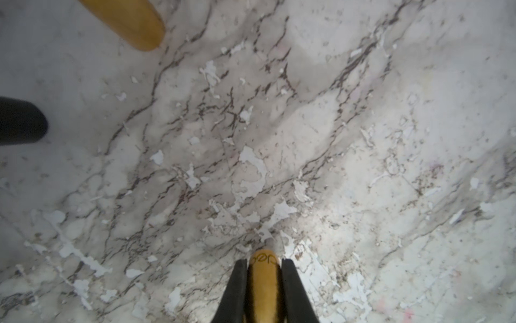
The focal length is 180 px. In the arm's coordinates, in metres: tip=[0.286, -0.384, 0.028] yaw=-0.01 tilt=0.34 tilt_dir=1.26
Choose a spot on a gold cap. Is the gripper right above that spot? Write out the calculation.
Gold cap: at (263, 279)
Where the gripper would land: (260, 267)
Error right in the image: about 0.000 m
Error up in the image: about 0.007 m, ignoring height (the point only appears below the landing spot because of the viewpoint)
Image right, in the arm's axes = (cos(yaw), sin(yaw)) = (cos(-0.01), sin(-0.01)) = (1.000, -0.010)
Image up, in the arm's axes = (-sin(yaw), cos(yaw)) = (0.010, 1.000)
Move = error right * image right + error up * image up = 0.000 * (1.000, -0.010) + 0.007 * (0.010, 1.000) = (0.000, 0.007) m
New position = tip + move = (0.286, -0.384) + (0.000, 0.007) = (0.286, -0.377) m
Length of the move = sqrt(0.000^2 + 0.007^2) = 0.007 m
Lined up (within 0.02 m)? 0.007 < 0.02, so yes
